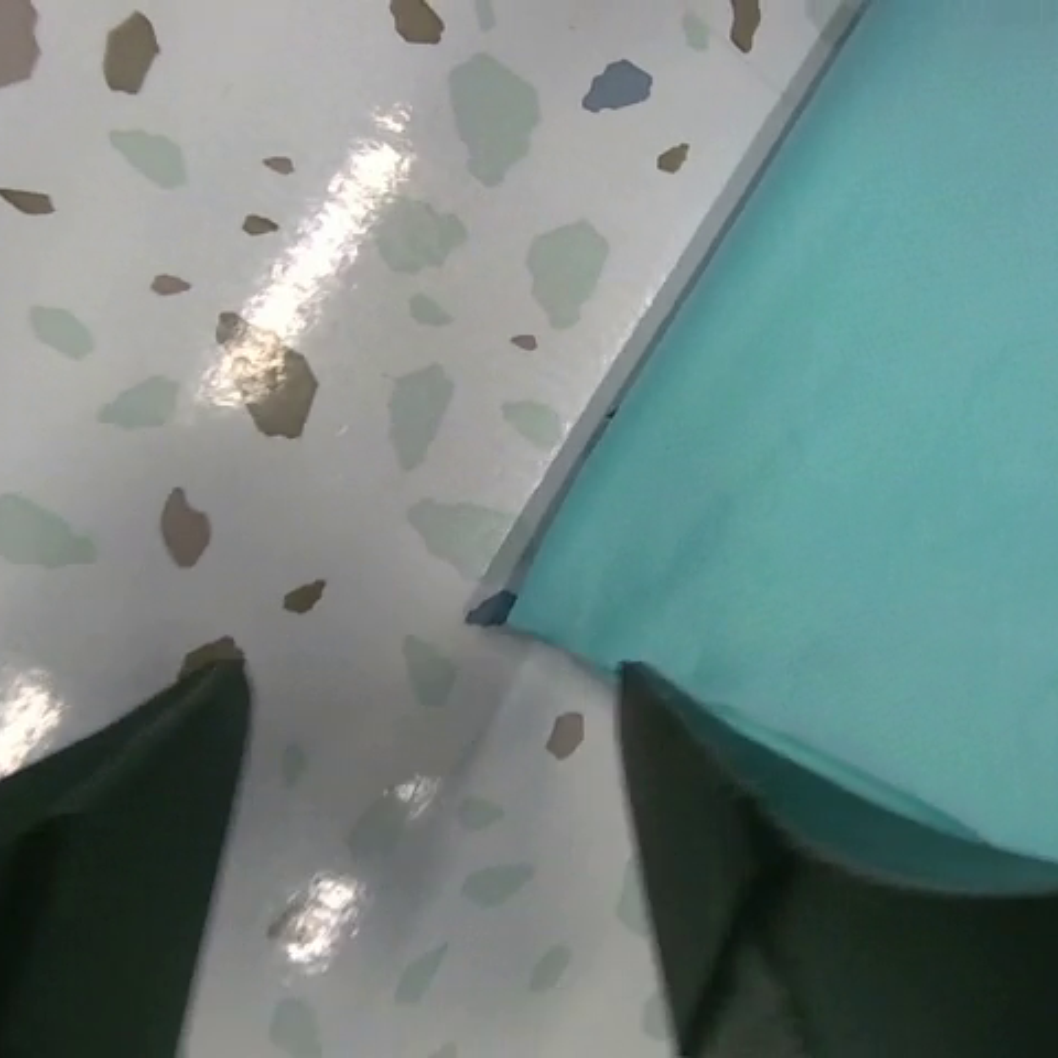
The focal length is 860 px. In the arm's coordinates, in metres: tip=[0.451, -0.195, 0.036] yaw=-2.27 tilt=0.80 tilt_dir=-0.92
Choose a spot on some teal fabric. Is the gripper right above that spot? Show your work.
Teal fabric: at (867, 508)
Spot straight below the gripper: (408, 650)
Gap right in the picture ~ 0.105 m
Gap up in the picture ~ 0.028 m
Picture right, in the arm's axes = (cos(yaw), sin(yaw)) = (cos(-2.27), sin(-2.27)) = (-0.644, -0.765)
Picture up, in the arm's axes = (-sin(yaw), cos(yaw)) = (0.765, -0.644)
Move = gap right * picture right + gap up * picture up = 0.105 * (-0.644, -0.765) + 0.028 * (0.765, -0.644) = (-0.046, -0.098) m
Goal = tip + move = (0.451, -0.195) + (-0.046, -0.098) = (0.405, -0.293) m
Distance to move = sqrt((-0.046)**2 + (-0.098)**2) = 0.108 m
Lined up (within 0.02 m)? 0.108 >= 0.02, so no
